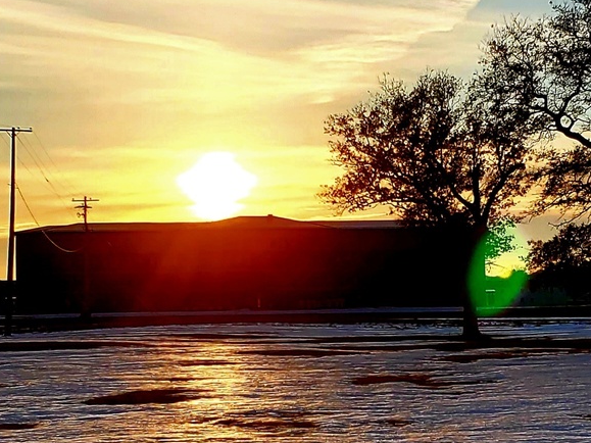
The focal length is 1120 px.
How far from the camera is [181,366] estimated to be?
121 feet

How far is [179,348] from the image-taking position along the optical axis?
4805cm

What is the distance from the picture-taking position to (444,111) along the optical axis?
5722 cm

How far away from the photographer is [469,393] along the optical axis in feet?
83.9

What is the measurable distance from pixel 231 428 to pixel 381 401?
479 cm

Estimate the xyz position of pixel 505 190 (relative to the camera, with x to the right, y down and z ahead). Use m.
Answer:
(10.64, -1.57, 56.29)

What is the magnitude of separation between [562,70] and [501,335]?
16.9m

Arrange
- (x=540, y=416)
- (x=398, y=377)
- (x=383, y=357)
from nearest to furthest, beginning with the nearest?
(x=540, y=416) < (x=398, y=377) < (x=383, y=357)

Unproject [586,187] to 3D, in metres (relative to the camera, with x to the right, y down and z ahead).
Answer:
(11.77, -1.38, 44.85)

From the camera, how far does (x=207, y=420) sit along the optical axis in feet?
71.3

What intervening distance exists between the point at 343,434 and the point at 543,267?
92.7 feet

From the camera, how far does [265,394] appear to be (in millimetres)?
26515

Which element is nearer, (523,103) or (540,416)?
(540,416)

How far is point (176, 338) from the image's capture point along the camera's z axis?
58011 millimetres

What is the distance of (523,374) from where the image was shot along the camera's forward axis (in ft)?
100

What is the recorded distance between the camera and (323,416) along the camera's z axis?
71.2 feet

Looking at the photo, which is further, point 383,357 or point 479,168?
point 479,168

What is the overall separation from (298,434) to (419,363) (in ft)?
57.0

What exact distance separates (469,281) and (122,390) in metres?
30.0

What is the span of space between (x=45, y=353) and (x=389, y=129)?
21.6 meters

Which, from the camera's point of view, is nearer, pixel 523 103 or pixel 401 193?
pixel 523 103

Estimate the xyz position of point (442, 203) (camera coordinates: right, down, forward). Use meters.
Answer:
(7.45, -0.90, 56.55)

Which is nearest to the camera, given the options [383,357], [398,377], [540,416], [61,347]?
[540,416]
